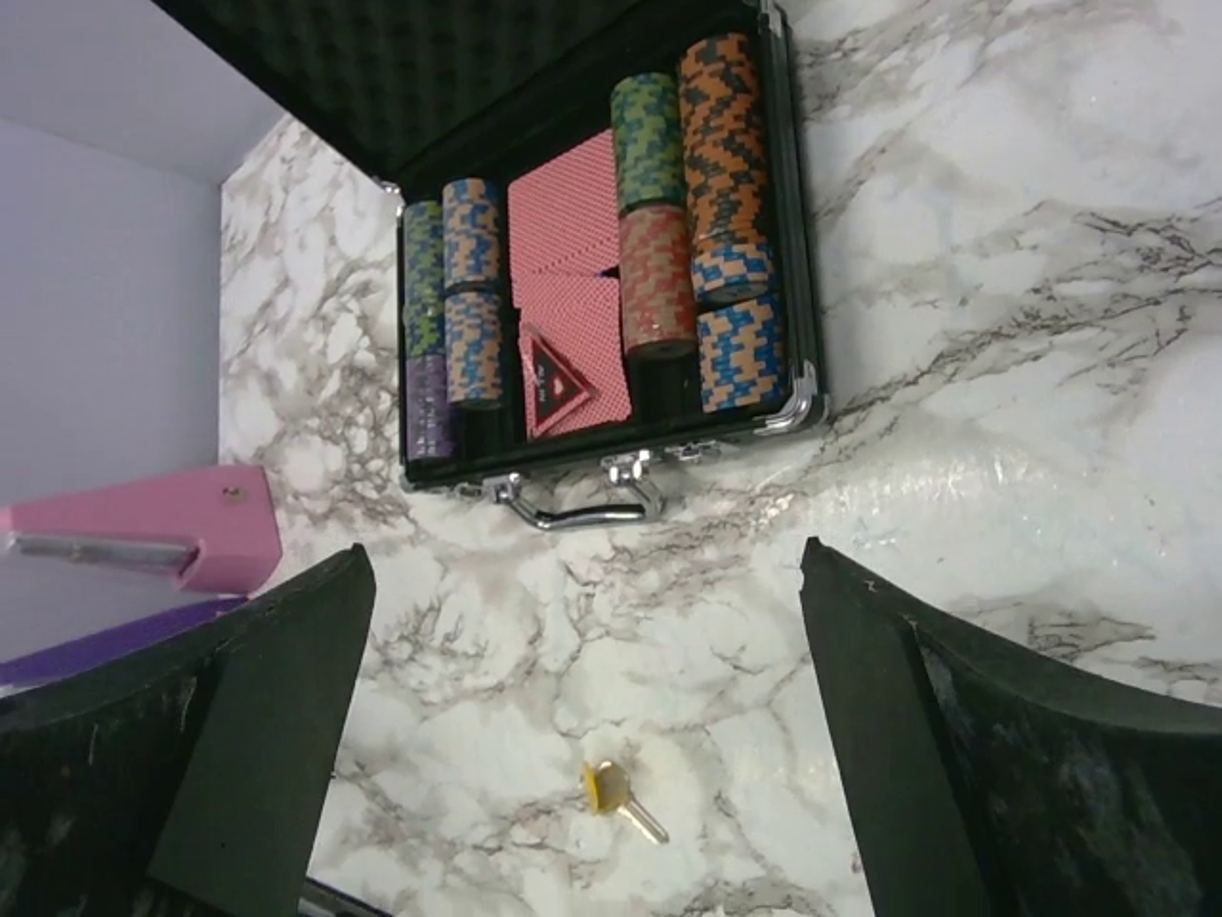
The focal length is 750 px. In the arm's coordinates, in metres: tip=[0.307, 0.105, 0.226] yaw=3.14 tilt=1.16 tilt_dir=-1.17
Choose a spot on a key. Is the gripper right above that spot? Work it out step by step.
Key: pixel (608, 788)
Spot straight below the gripper: (949, 558)
Offset right in the image ≈ -0.186 m
Offset up in the image ≈ -0.121 m
Image right, in the arm's axes = (cos(yaw), sin(yaw)) = (cos(3.14), sin(3.14)) = (-1.000, 0.002)
Image up, in the arm's axes = (-sin(yaw), cos(yaw)) = (-0.002, -1.000)
Move = offset right × image right + offset up × image up = -0.186 × (-1.000, 0.002) + (-0.121) × (-0.002, -1.000) = (0.186, 0.121) m
Goal = tip + move = (0.307, 0.105) + (0.186, 0.121) = (0.493, 0.226) m
Distance to move = √(0.186² + 0.121²) = 0.222 m
Lined up (within 0.02 m)? 0.222 ≥ 0.02, so no
